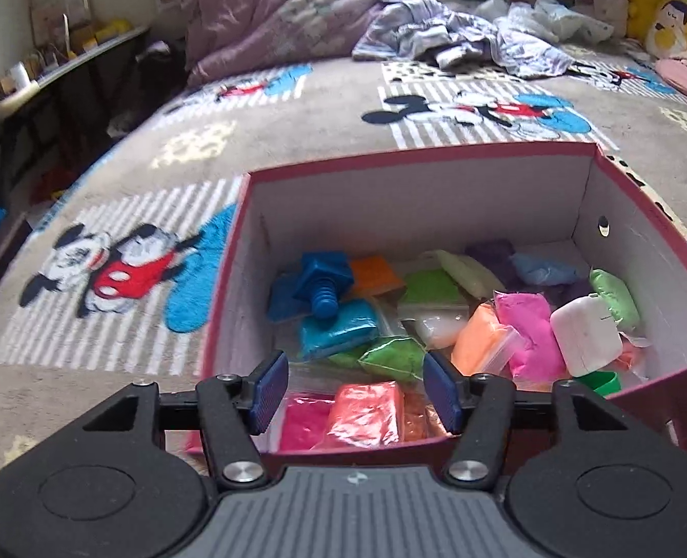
1. Tell me the distance between the camera and the surface at 142,225. No need to be exact.
44 cm
2. Depth check: is the surface at 612,125 in front of the surface at 103,28 from the camera's point of view?
yep
3. Camera distance of the surface at 259,38? No need to be exact.
87 cm
4. Distance of the surface at 509,414 relative to the surface at 402,22? No need to be exact.
105 cm
5. Does the surface at 280,104 fall at a range of less than 170 cm from the camera?
yep
6. In terms of distance to the camera, which is greater: the surface at 402,22 or the surface at 509,414?
the surface at 402,22
